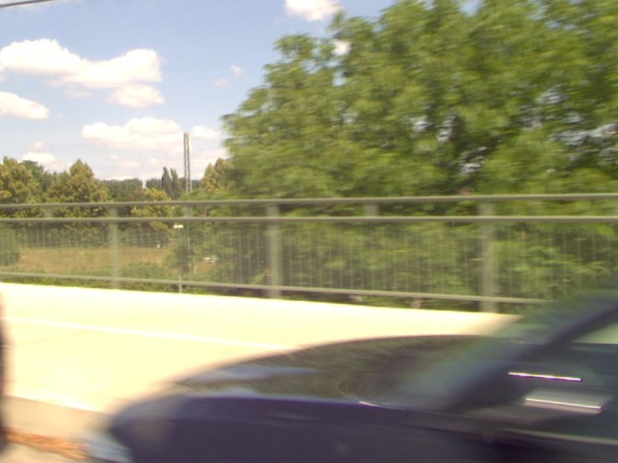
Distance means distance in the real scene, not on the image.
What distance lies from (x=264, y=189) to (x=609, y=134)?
19.1 ft

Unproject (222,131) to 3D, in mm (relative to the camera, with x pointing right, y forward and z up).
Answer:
(-1255, 10489, 1388)

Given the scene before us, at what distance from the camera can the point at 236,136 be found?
10078mm

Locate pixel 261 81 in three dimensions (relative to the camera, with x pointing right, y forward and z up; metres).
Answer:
(-0.98, 14.94, 2.97)

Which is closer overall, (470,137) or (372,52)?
(470,137)

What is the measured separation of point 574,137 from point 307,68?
5.01 m

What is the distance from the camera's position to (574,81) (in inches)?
520

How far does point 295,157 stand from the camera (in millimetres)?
10349

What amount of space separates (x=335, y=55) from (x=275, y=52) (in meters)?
1.18

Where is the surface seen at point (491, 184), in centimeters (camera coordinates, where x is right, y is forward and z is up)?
(236, 993, 60)

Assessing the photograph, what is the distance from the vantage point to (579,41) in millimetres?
11583

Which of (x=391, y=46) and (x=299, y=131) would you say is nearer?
(x=299, y=131)

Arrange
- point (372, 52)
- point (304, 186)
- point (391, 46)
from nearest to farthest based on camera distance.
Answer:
point (304, 186) < point (391, 46) < point (372, 52)

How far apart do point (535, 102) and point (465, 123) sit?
13.5 feet

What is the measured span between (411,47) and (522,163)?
2551mm

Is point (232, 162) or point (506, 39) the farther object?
point (506, 39)

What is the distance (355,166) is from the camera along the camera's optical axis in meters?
9.95

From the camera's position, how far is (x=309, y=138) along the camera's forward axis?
33.7 feet

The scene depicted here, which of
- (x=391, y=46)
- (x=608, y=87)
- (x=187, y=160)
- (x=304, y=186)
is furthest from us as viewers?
(x=187, y=160)

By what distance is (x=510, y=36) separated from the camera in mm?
10944

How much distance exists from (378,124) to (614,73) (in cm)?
355

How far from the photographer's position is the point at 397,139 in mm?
10286

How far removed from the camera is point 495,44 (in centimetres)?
1077
